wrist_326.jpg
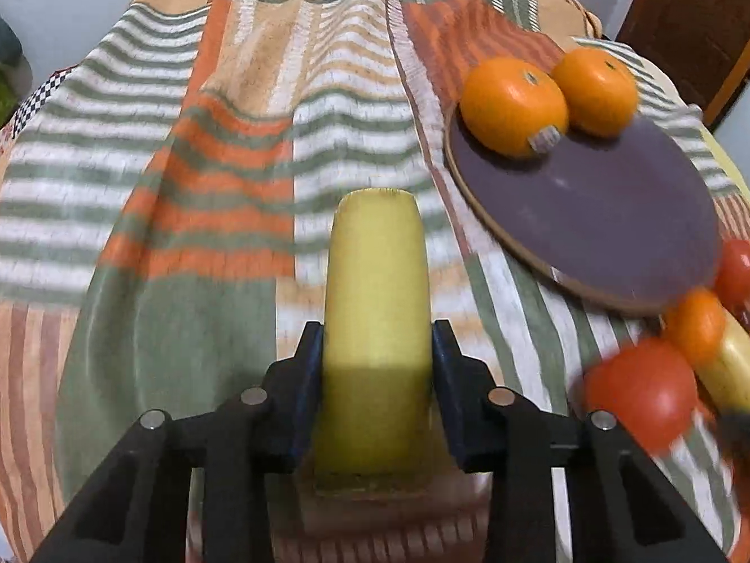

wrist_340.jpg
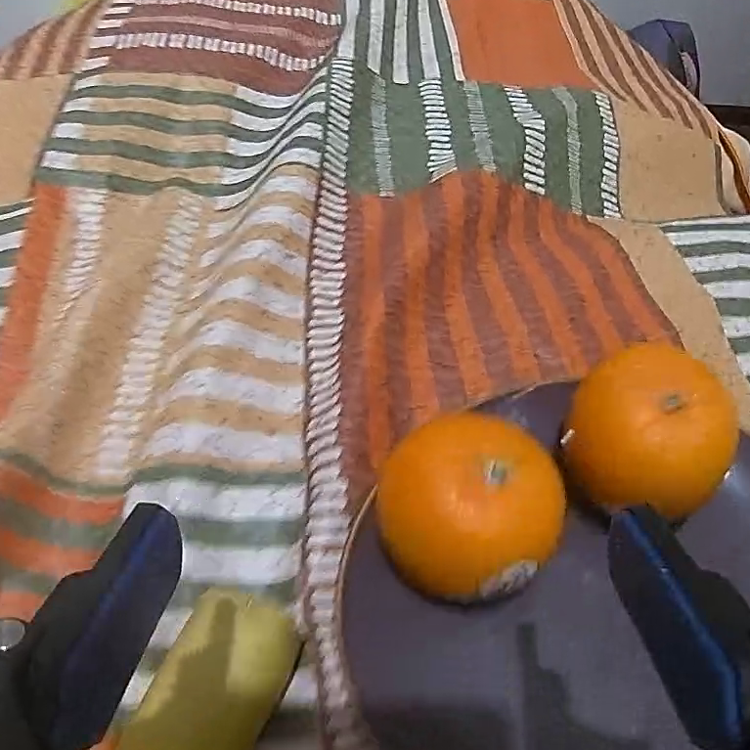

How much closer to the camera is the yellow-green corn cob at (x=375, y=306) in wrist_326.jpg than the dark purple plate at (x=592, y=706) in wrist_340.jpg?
6.5cm
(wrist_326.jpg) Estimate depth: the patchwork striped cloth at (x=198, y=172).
16.1cm
